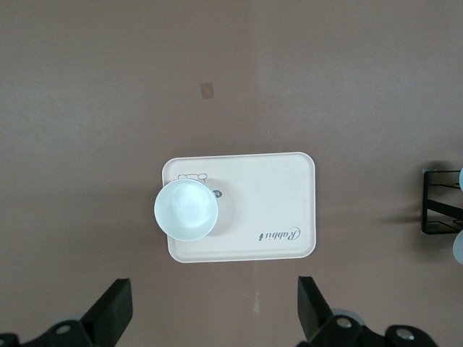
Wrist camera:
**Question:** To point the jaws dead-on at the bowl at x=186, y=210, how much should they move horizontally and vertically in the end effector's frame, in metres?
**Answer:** Go 0.086 m to the left and 0.041 m down.

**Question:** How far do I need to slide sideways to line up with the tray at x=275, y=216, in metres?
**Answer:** Probably 0.095 m to the right.

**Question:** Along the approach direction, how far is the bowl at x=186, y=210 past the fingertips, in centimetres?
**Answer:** Roughly 39.7 cm ahead of the tips.

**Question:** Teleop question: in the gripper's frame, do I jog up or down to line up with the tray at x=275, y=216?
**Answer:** For pointing at the tray at x=275, y=216, the required vertical shift in the gripper's own frame is down.

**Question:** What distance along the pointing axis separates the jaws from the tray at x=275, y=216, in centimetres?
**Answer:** Roughly 41.2 cm ahead of the tips.

